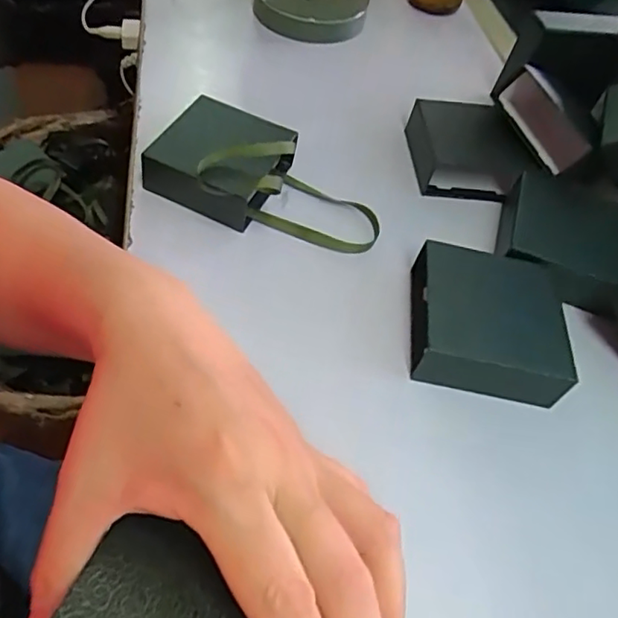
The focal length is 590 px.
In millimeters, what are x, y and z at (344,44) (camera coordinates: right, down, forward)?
(38, -289, 626)

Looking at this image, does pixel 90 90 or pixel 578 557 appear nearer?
pixel 578 557

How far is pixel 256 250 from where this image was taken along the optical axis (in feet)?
1.458

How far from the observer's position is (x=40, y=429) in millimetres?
594

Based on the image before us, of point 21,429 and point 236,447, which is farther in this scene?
point 21,429

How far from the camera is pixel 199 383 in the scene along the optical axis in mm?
215

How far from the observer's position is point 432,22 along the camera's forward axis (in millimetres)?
688

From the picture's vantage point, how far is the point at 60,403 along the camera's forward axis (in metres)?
0.618

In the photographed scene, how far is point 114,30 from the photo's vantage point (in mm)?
593

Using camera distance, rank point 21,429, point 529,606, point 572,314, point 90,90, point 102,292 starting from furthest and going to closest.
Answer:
point 90,90, point 21,429, point 572,314, point 529,606, point 102,292

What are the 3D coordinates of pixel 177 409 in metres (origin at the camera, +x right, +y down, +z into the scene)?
(-0.046, 0.035, 0.207)

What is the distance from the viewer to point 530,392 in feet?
1.277

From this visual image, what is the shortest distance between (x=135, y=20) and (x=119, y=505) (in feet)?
1.833

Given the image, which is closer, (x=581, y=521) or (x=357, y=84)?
(x=581, y=521)

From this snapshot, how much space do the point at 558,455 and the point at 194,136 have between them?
326 millimetres

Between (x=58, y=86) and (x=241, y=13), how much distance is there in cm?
63.7

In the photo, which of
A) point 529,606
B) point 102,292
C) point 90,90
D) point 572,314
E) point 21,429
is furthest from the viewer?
point 90,90

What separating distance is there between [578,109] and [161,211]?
1.456ft

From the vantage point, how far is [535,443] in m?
0.392

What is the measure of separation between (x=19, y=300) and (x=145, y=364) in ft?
0.336

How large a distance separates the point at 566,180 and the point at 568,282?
0.334 feet

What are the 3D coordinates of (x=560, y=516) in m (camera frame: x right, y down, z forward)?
(0.144, 0.119, 0.374)

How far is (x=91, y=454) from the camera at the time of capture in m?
0.211
